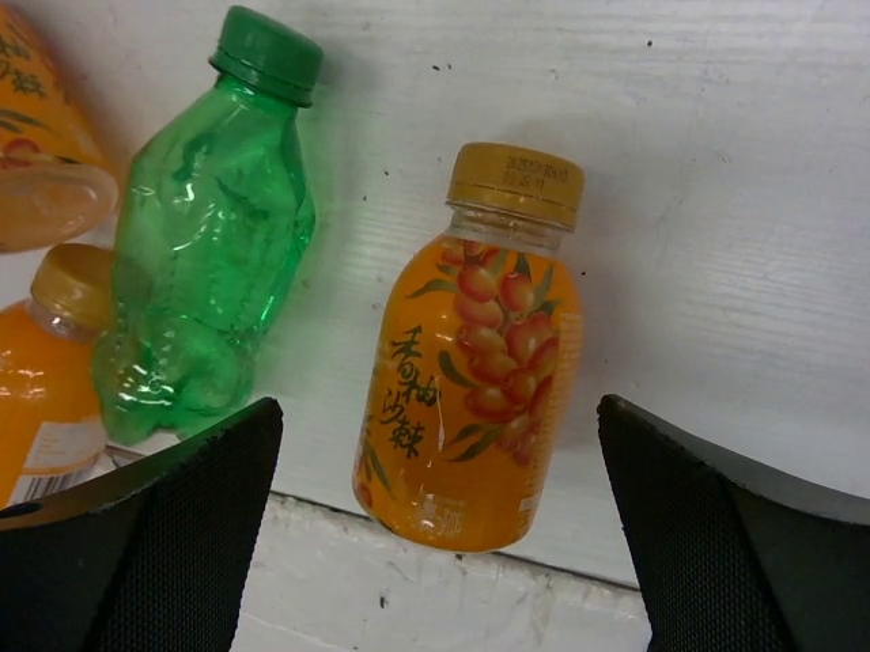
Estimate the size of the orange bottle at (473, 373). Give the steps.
Physical size ≈ 11.4 cm
Endpoints: (438, 548), (518, 149)
Apparent size = √((518 − 438)² + (548 − 149)²) = 407 px
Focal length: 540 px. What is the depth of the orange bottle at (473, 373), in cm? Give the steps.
Distance = focal length × physical size / apparent size = 540 × 11.4 / 407 = 15.1 cm
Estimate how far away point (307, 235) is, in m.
0.191
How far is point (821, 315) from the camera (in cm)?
17.0
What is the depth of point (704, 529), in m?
0.090
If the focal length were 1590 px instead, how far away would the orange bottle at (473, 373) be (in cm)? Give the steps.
Distance = focal length × physical size / apparent size = 1590 × 11.4 / 407 = 44.5 cm
